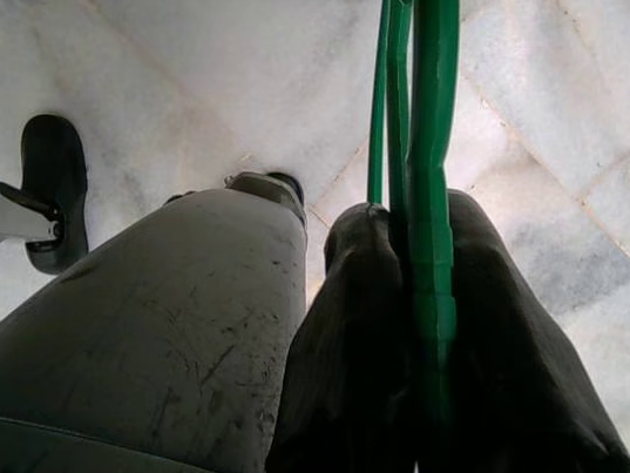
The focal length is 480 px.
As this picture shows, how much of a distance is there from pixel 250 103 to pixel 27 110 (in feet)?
0.879

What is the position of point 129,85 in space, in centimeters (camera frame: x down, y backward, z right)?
(-18.4, -58.0, -22.4)

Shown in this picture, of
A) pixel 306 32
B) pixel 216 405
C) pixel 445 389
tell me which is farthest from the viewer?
pixel 306 32

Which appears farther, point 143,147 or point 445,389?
point 143,147

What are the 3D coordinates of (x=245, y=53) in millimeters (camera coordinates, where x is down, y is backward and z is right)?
(-222, -574, -84)

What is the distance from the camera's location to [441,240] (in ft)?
0.212

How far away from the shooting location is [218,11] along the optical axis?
564mm

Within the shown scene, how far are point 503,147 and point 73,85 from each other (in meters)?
0.541

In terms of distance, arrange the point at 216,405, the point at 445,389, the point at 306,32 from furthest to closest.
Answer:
the point at 306,32, the point at 216,405, the point at 445,389

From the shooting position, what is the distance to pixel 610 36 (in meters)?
0.585

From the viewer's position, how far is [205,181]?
0.604 meters

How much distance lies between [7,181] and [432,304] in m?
0.672

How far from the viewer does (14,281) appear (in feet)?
2.075

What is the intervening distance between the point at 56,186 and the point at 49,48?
16.5 centimetres

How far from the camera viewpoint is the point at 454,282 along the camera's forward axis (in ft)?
0.209

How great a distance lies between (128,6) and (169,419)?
1.963 feet

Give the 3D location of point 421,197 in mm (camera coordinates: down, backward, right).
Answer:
(-5, -66, 15)

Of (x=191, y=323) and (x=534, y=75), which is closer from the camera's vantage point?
(x=191, y=323)

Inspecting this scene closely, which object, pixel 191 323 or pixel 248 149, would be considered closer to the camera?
pixel 191 323

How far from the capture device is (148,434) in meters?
0.086

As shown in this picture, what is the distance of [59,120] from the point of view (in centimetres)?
57.6

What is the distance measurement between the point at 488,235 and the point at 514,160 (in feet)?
1.946

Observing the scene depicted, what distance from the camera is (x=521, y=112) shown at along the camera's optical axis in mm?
596
